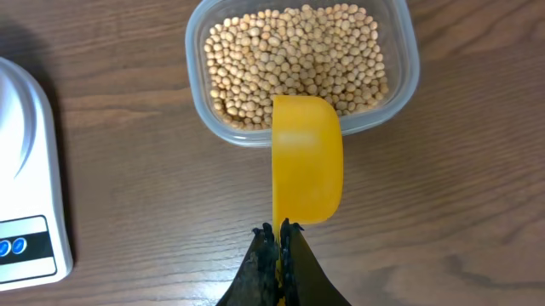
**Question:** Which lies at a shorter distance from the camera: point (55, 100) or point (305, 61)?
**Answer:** Point (305, 61)

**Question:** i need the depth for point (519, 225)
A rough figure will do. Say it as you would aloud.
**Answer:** Twenty-five centimetres

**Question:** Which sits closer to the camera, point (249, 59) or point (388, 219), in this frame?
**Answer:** Point (249, 59)

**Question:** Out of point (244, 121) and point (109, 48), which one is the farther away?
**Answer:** Point (109, 48)

